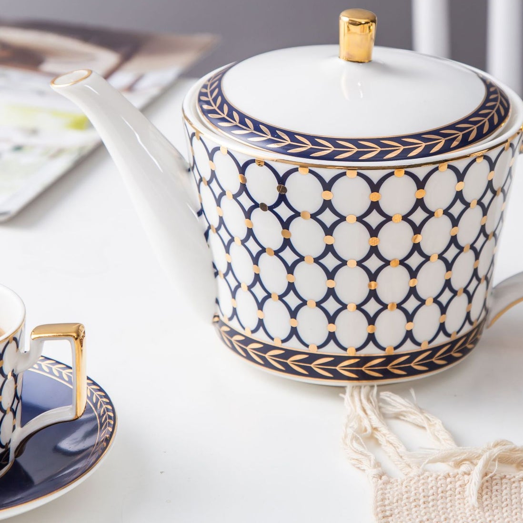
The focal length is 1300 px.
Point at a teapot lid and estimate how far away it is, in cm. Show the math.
Location: (354, 100)
Edge pixels: (200, 97), (508, 105)
Apparent size = sqrt((508 - 200)**2 + (105 - 97)**2) = 308 px
Actual size ~ 12.9 cm
Depth = focal length * actual size / apparent size = 1300 * 12.9 / 308 = 54.4 cm
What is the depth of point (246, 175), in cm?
53.0
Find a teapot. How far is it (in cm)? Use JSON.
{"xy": [344, 203], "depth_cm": 52.3}
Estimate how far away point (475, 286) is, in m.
0.569
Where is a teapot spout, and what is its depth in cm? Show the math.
Location: (149, 182)
Edge pixels: (83, 69), (211, 312)
Apparent size = sqrt((211 - 83)**2 + (312 - 69)**2) = 275 px
Actual size ~ 12.0 cm
Depth = focal length * actual size / apparent size = 1300 * 12.0 / 275 = 56.7 cm
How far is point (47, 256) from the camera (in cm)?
69.1
